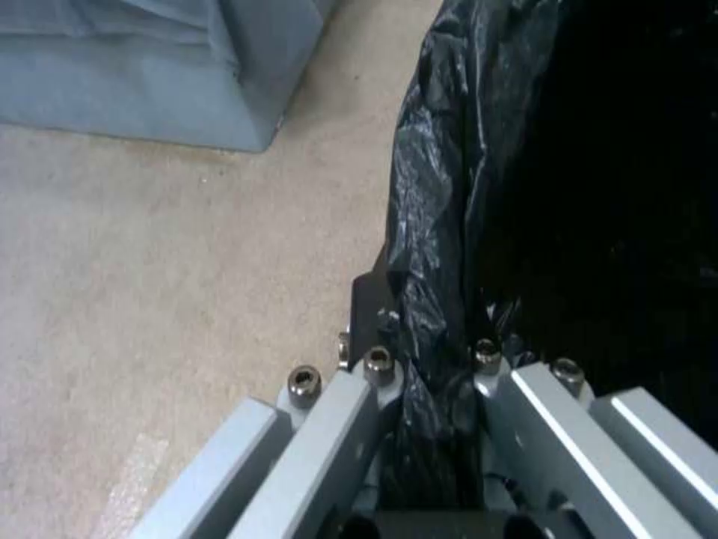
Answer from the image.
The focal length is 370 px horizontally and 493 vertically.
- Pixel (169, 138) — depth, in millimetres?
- 674 millimeters
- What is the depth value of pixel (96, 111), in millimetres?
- 686 millimeters
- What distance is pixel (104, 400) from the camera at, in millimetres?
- 483 millimeters
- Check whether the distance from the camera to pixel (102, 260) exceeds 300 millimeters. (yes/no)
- yes
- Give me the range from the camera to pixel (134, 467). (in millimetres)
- 435 millimeters
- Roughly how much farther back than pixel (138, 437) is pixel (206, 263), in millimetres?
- 99 millimeters
